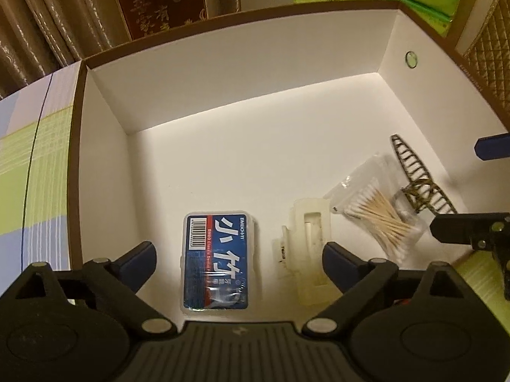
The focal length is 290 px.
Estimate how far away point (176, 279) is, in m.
0.23
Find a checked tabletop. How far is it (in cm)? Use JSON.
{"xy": [18, 163], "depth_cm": 28.3}
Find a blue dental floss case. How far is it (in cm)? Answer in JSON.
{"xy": [219, 263], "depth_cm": 20.4}
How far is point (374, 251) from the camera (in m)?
0.23
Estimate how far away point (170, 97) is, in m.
0.27
